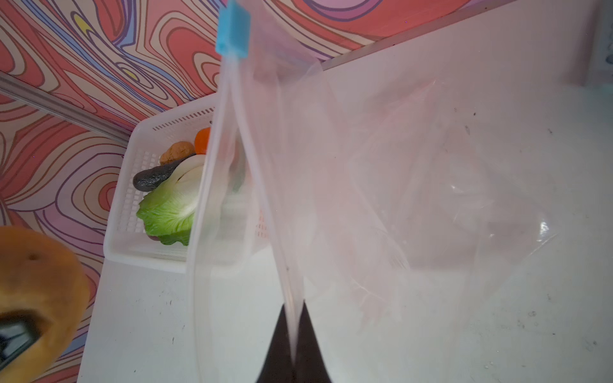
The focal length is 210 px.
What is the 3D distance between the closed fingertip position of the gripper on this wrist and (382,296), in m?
0.225

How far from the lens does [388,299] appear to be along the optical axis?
0.270 m

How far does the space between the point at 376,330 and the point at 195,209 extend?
0.319 metres

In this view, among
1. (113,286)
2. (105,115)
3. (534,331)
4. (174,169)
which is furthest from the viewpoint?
(105,115)

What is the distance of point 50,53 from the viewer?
44.6 cm

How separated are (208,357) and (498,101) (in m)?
0.557

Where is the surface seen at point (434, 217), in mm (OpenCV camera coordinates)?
(176, 32, 268)

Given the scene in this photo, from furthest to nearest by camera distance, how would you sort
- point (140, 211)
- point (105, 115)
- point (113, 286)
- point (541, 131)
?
point (105, 115) > point (113, 286) > point (140, 211) > point (541, 131)

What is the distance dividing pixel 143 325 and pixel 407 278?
0.528m

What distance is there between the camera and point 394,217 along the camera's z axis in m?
0.289

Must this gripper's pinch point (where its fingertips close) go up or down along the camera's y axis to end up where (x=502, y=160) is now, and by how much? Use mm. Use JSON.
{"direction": "up", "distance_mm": 83}

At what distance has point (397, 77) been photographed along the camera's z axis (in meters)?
0.338

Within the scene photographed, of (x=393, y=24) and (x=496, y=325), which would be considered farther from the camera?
(x=393, y=24)

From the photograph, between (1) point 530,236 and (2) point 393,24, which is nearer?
(1) point 530,236

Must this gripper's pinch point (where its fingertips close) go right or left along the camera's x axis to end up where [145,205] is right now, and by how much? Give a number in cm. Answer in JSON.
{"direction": "left", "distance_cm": 26.0}

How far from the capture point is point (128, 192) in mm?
439

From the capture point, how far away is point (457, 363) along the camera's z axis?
228 millimetres

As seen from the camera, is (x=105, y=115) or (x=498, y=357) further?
(x=105, y=115)

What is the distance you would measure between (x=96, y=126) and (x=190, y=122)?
44.0cm

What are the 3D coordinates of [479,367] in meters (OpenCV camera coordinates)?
(0.191, 0.171, 0.220)

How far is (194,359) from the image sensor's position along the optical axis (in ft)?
1.242

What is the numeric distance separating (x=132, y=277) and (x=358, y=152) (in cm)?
58.0

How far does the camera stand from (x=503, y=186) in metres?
0.245

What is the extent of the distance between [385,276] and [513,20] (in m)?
0.358

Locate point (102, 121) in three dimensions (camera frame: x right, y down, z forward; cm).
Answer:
(-58.1, -19.5, 64.8)

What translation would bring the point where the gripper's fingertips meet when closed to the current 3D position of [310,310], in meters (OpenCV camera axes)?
(0.024, 0.112, 0.214)

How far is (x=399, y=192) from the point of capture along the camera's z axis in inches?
11.56
